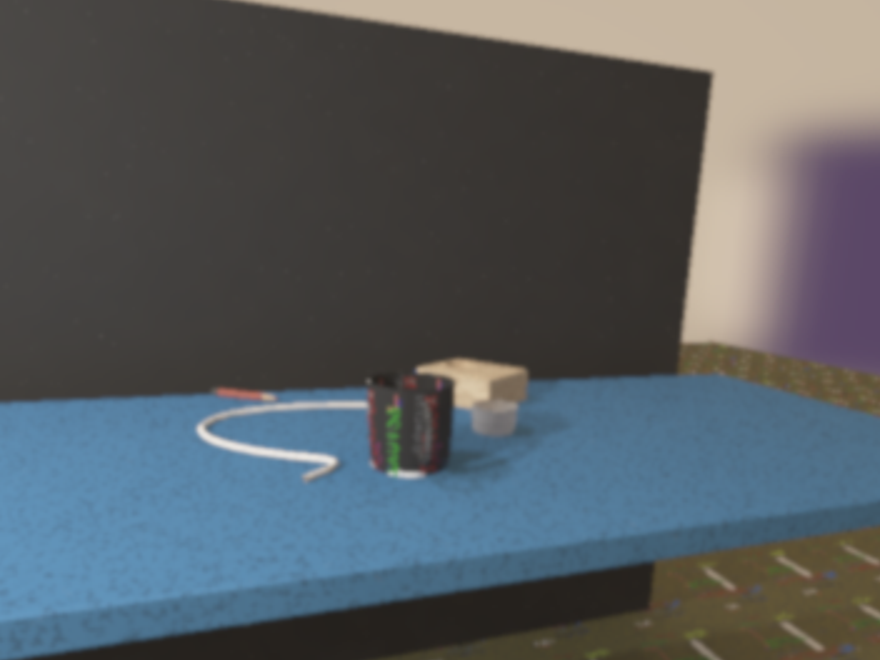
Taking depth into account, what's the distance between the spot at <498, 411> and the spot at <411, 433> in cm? 18.0
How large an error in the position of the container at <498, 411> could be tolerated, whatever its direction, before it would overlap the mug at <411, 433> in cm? 9.4
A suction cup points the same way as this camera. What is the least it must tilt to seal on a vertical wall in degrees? 7
